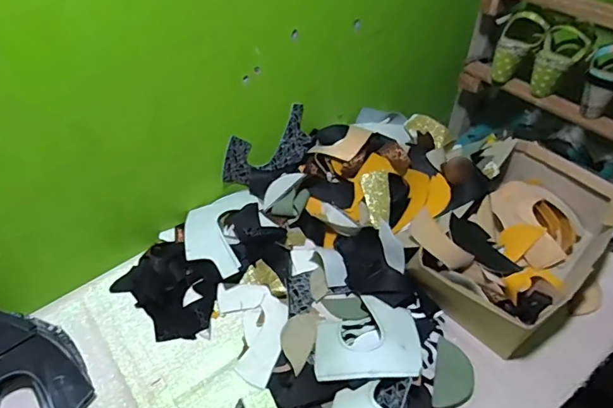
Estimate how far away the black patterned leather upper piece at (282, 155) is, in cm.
88.4
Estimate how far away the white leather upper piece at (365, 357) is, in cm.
67.5
